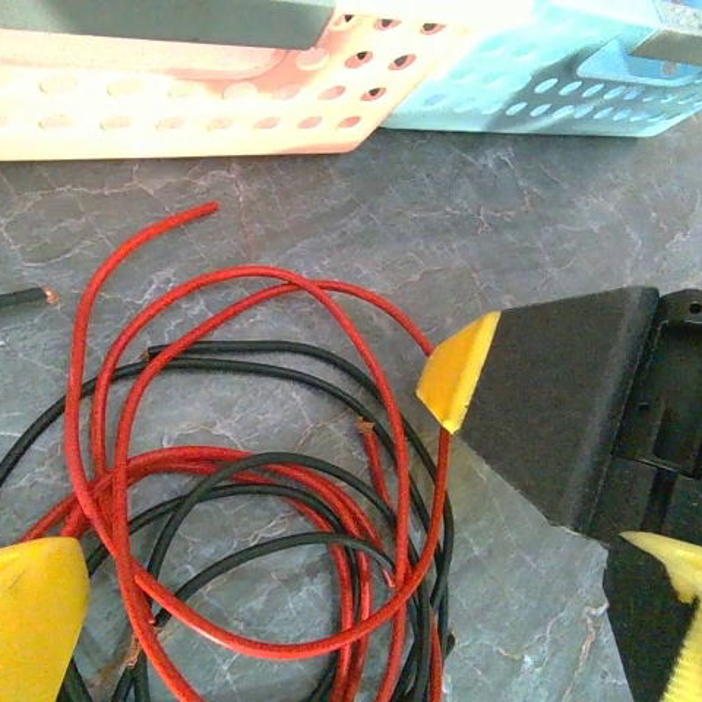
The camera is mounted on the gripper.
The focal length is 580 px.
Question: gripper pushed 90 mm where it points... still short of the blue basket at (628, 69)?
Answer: yep

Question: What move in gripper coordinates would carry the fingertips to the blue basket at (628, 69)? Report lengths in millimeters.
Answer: right: 106 / up: 74 / forward: 169

